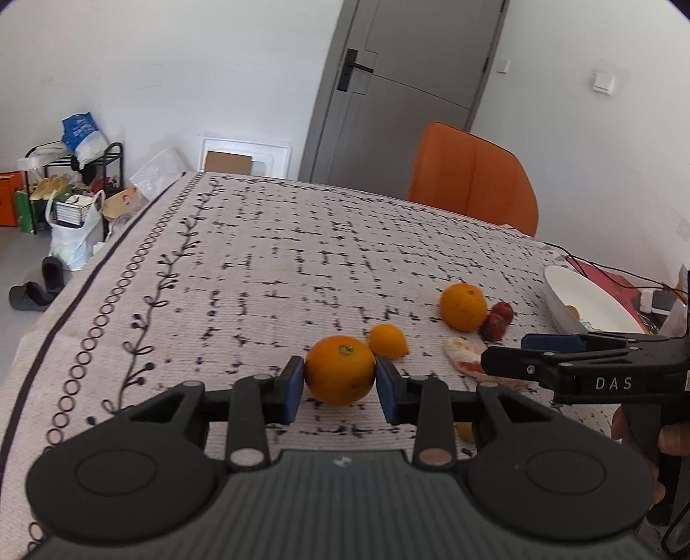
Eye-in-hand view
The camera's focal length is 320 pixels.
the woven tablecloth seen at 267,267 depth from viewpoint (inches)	10.3
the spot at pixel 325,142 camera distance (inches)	60.9
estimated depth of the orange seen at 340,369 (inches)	5.7
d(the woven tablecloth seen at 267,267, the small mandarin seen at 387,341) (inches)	4.7
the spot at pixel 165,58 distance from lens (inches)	43.7
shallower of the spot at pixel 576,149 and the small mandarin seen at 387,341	small mandarin seen at 387,341
